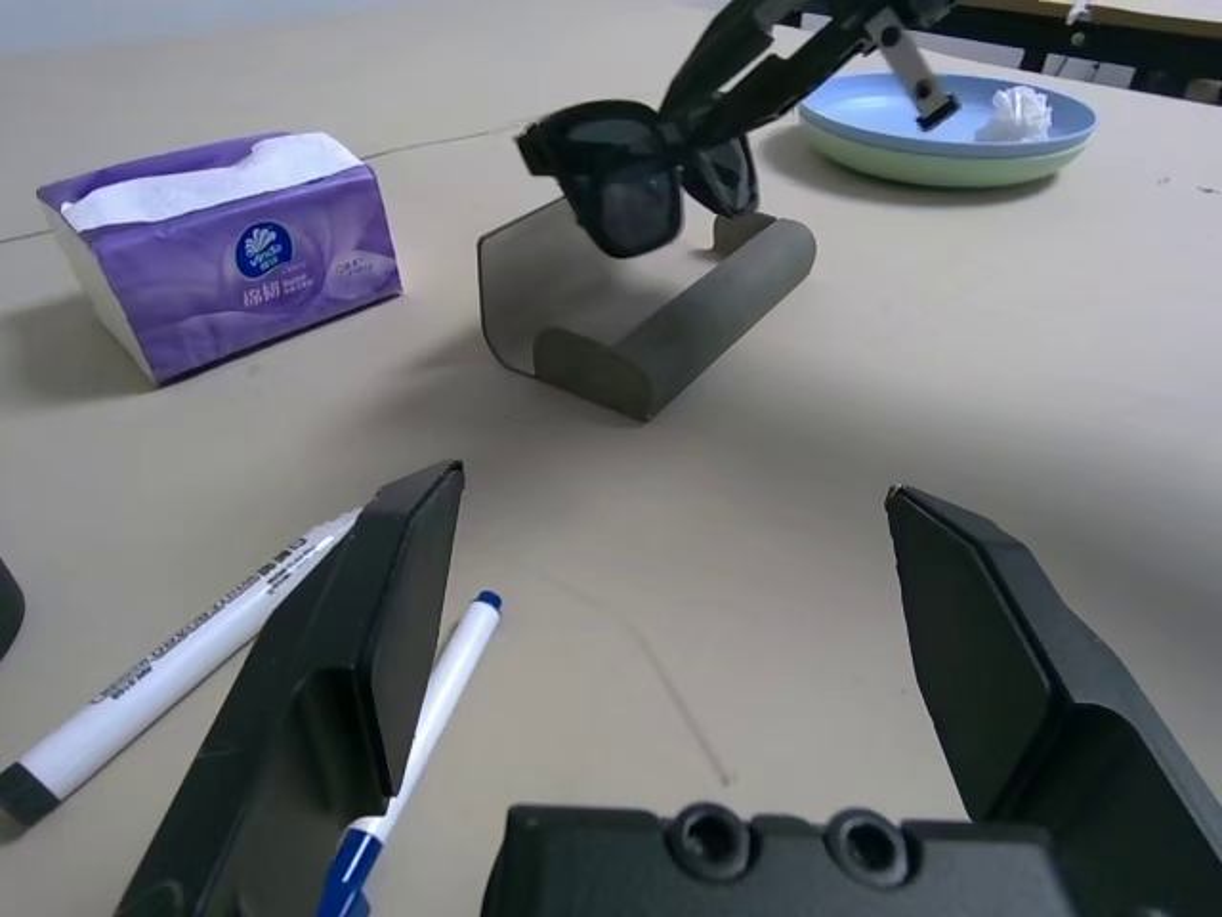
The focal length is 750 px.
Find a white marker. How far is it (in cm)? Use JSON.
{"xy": [134, 702], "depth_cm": 19.6}
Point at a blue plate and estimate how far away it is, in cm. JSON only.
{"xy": [860, 106], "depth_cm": 56.2}
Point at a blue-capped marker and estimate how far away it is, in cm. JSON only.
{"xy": [363, 841], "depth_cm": 17.6}
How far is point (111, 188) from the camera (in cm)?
30.7
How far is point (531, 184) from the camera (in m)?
0.50
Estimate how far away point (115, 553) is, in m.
0.25
